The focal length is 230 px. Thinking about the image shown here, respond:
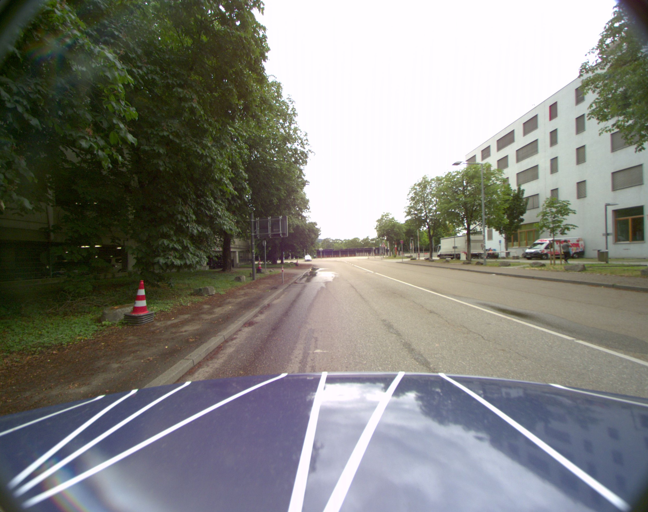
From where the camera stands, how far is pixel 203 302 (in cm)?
815

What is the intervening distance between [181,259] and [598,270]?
19075 millimetres

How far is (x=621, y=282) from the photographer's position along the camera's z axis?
28.9ft

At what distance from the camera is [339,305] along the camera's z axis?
25.1ft

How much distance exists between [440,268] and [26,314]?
22766 mm

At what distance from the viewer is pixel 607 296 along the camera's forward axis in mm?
7289

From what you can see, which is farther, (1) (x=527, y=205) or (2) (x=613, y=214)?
(1) (x=527, y=205)

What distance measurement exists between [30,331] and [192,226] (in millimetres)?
4343

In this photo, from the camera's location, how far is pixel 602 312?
571cm

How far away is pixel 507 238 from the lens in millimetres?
32196

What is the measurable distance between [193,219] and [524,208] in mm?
37817

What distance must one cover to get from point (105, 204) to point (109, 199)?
0.28m

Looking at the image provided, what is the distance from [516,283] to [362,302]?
787 centimetres

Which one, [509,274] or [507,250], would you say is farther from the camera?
[507,250]

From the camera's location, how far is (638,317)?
5204mm

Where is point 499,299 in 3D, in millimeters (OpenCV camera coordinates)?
(5855, 1361, 7644)

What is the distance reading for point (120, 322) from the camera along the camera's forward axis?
4.81 metres

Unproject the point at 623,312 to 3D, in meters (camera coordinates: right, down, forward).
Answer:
(7.36, 1.32, 5.62)

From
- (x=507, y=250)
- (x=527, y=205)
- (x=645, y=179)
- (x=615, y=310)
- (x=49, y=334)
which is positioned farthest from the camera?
(x=507, y=250)

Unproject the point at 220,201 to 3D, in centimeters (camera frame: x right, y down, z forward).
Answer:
(-445, -239, 961)

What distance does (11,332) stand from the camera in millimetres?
4529

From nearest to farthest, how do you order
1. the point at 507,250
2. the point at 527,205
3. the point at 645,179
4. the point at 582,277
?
the point at 582,277 → the point at 645,179 → the point at 527,205 → the point at 507,250

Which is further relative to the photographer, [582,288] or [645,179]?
[645,179]
